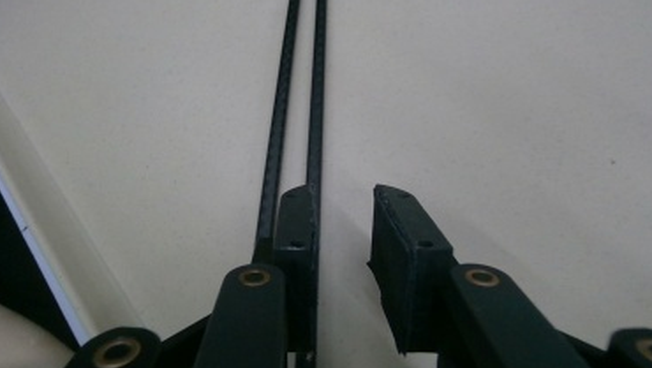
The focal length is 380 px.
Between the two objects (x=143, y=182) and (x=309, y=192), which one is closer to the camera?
(x=309, y=192)

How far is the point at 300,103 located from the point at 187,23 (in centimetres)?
7.1

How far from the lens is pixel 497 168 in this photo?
136 mm

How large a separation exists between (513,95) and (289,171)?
8.9 cm

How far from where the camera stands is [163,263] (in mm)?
127

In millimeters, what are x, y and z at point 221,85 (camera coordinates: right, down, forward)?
(-43, -41, 158)

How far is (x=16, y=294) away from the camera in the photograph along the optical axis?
0.429 feet

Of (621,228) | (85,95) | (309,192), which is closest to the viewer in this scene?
(309,192)

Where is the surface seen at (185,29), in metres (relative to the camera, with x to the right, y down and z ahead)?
(-0.064, -0.070, 0.172)

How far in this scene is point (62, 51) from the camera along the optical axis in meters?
0.170

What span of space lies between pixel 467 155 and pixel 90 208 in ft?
0.454

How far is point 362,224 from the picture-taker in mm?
129

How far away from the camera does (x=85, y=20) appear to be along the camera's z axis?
178 millimetres

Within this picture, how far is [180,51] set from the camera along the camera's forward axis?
0.546 ft

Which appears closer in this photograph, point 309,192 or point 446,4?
point 309,192

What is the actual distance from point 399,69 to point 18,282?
164mm

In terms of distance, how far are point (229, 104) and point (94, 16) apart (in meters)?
0.090

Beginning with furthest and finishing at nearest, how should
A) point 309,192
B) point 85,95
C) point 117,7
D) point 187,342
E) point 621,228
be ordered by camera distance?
point 117,7 → point 85,95 → point 621,228 → point 309,192 → point 187,342

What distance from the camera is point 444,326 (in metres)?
0.070

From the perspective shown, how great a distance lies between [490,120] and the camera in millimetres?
144

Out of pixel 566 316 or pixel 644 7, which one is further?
pixel 644 7

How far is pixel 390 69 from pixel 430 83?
17mm

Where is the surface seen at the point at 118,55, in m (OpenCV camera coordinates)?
(-0.092, -0.057, 0.168)
